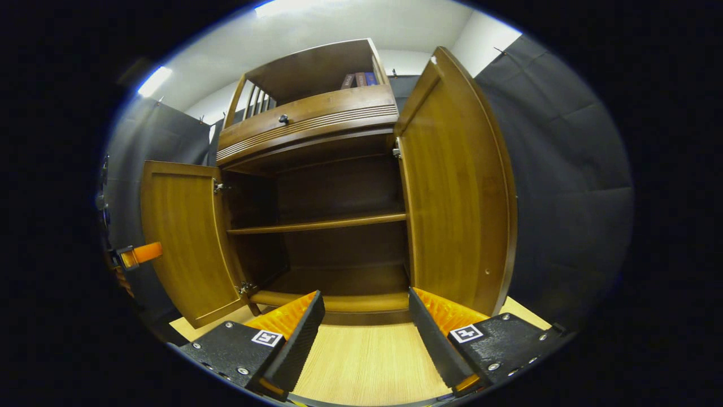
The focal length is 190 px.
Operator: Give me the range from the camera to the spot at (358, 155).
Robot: about 69.2 cm
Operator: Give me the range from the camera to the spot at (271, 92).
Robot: about 74.2 cm
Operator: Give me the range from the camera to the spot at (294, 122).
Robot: about 42.5 cm
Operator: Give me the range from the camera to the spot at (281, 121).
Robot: about 40.8 cm
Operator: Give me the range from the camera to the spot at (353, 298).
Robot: about 52.6 cm
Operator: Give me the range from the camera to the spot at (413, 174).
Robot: about 33.8 cm
